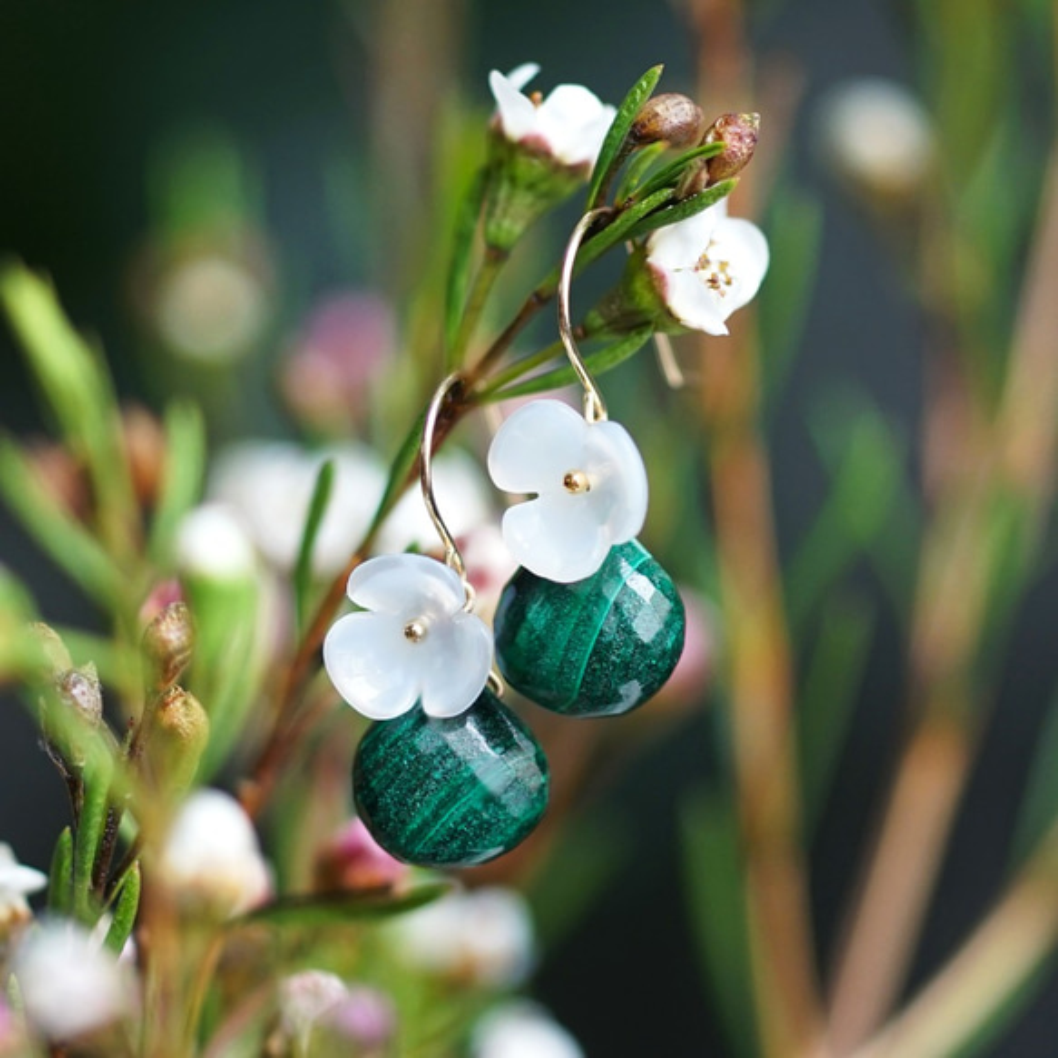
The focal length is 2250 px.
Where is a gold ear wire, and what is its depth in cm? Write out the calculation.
Position in the image: (434, 510)
Endpoints: (438, 387), (496, 695)
Apparent span = sqrt((496 - 438)**2 + (695 - 387)**2) = 313 px
Actual span ~ 1.9 cm
Depth = focal length * actual span / apparent span = 2250 * 1.9 / 313 = 13.7 cm
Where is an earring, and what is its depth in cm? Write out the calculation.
Position in the image: (579, 552)
Endpoints: (579, 222), (597, 715)
Apparent span = sqrt((597 - 579)**2 + (715 - 222)**2) = 493 px
Actual span ~ 3.0 cm
Depth = focal length * actual span / apparent span = 2250 * 3.0 / 493 = 13.7 cm
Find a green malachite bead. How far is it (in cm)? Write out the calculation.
Position in the image: (450, 784)
Endpoints: (354, 795), (547, 773)
Apparent span = sqrt((547 - 354)**2 + (795 - 773)**2) = 194 px
Actual span ~ 1.2 cm
Depth = focal length * actual span / apparent span = 2250 * 1.2 / 194 = 13.9 cm
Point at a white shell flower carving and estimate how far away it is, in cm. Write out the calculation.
Position in the image: (567, 489)
Endpoints: (545, 401), (588, 576)
Apparent span = sqrt((588 - 545)**2 + (576 - 401)**2) = 180 px
Actual span ~ 1.1 cm
Depth = focal length * actual span / apparent span = 2250 * 1.1 / 180 = 13.8 cm
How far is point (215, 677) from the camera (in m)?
0.158
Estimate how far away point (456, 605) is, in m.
0.137
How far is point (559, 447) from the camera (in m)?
0.136
